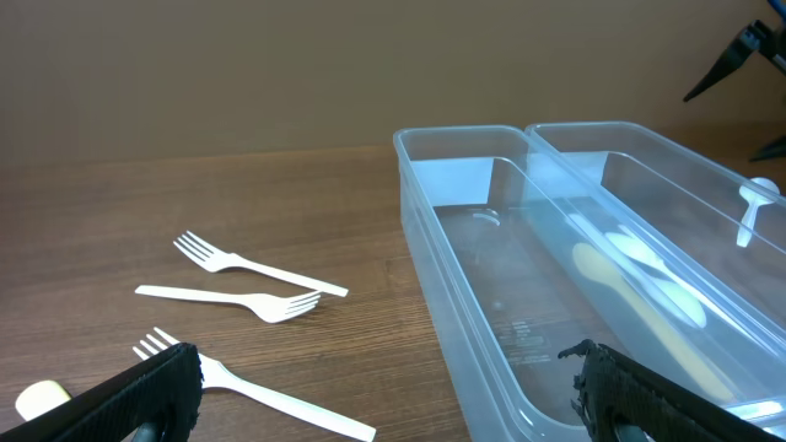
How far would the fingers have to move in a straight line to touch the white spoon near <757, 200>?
About 35.3 cm from the white spoon near <757, 200>.
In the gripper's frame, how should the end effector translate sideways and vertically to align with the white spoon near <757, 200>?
Go 27.9 cm to the right and 4.7 cm down.
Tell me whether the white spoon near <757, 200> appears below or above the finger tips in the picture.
In the picture, the white spoon near <757, 200> is above the finger tips.
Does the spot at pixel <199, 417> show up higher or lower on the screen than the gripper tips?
In the camera image, the spot at pixel <199, 417> appears lower than the gripper tips.
